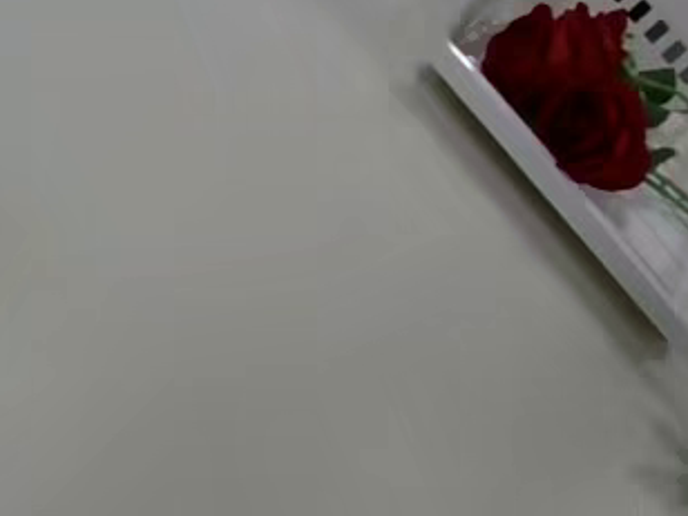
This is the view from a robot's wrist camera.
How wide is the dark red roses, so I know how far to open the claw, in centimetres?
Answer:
10.6 cm
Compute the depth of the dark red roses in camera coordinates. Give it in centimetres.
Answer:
67.1 cm
